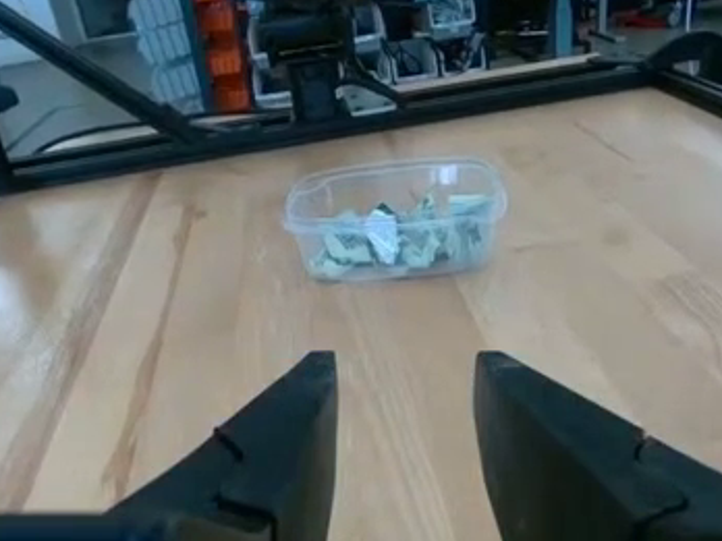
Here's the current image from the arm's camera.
- camera proximity the spot at (212, 88) vs the spot at (287, 409): spot at (287, 409)
- spatial distance the spot at (212, 88) to the spot at (287, 409) (cm): 270.0
- the spot at (513, 17) depth (cm): 257.6
- the spot at (341, 359) distance from lens (cm): 37.5
